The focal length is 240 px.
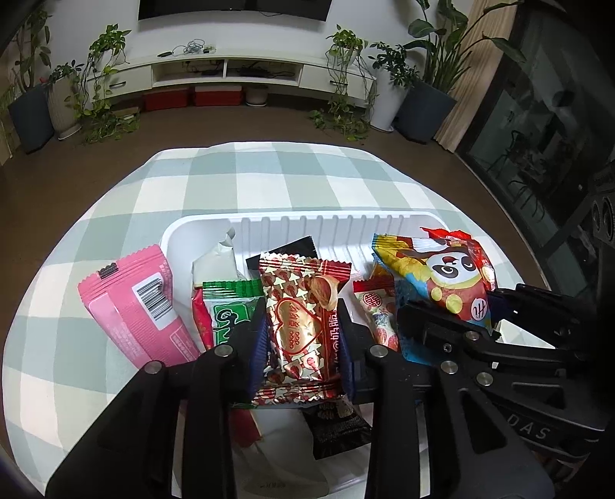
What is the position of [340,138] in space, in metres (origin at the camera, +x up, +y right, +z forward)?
(0.703, 0.263, 1.422)

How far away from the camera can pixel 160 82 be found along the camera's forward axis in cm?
108.2

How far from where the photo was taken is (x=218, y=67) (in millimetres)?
1231

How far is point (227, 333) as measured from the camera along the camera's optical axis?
0.351 ft

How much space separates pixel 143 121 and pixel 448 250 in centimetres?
175.0

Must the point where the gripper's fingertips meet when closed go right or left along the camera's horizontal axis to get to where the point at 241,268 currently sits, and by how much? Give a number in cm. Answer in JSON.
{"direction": "left", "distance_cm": 4.6}

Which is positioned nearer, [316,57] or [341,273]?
[341,273]

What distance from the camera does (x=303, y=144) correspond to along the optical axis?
0.327 metres

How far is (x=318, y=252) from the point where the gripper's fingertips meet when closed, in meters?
0.083

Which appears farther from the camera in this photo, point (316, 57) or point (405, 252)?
point (316, 57)

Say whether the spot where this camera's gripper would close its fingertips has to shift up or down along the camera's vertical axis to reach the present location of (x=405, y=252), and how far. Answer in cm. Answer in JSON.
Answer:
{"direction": "up", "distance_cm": 3.1}

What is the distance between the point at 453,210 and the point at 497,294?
26.7 cm

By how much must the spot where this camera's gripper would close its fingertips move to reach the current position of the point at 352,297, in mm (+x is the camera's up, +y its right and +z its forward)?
(-2, 38, 35)

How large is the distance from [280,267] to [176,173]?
0.198 meters

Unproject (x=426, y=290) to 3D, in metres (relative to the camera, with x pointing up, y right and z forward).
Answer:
(-0.022, 0.064, 0.108)

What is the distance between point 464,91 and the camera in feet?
4.646

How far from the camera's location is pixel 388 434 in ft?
0.145

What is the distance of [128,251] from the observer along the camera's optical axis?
163mm

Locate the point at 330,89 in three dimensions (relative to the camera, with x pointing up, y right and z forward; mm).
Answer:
(1067, 203, 1352)

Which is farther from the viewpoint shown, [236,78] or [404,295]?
[236,78]

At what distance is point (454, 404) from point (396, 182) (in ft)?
1.043

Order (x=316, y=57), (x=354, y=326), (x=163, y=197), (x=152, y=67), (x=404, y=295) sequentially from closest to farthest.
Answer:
(x=354, y=326), (x=404, y=295), (x=163, y=197), (x=152, y=67), (x=316, y=57)

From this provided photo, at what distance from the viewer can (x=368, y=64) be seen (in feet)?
4.455

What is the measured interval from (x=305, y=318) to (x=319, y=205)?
0.528ft

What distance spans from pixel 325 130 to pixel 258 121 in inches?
17.55

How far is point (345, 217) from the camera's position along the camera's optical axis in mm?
203

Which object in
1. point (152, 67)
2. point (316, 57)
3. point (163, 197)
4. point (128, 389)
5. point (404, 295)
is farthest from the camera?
point (316, 57)
